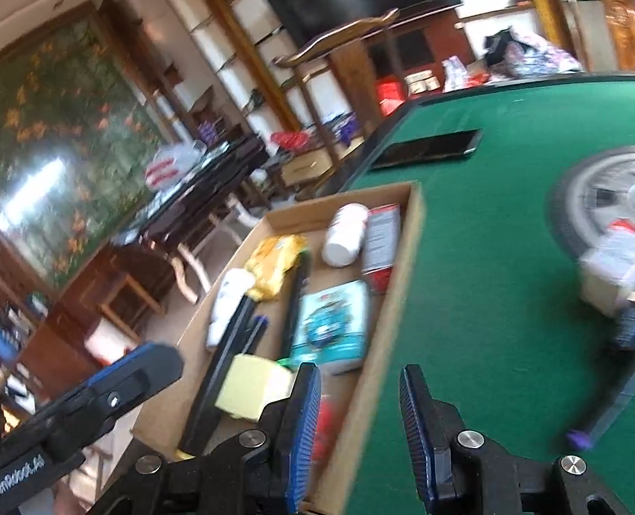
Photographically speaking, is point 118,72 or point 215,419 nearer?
point 215,419

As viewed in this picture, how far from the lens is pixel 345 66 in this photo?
86.2cm

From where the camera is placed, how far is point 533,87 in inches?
18.91

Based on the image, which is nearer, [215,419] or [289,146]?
[215,419]

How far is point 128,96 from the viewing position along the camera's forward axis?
8.713 feet

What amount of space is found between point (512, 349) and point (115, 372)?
0.21 metres

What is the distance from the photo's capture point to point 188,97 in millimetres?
3117

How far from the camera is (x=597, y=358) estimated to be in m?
0.14

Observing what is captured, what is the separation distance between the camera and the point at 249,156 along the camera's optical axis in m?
1.77

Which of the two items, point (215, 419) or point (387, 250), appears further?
point (387, 250)

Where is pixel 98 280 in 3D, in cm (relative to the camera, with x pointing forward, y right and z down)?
(234.3, -172.8, 13.7)

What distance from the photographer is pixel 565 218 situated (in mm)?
232

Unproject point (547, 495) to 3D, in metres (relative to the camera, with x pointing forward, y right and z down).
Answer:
(0.050, 0.049, 0.051)

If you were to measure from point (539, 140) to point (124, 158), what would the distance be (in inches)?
124.20

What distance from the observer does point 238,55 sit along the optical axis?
2527 mm

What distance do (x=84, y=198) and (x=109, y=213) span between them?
0.894 ft

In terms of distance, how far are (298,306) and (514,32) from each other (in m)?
1.77

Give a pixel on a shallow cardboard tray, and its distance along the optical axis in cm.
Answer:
[389,312], 21.6 cm
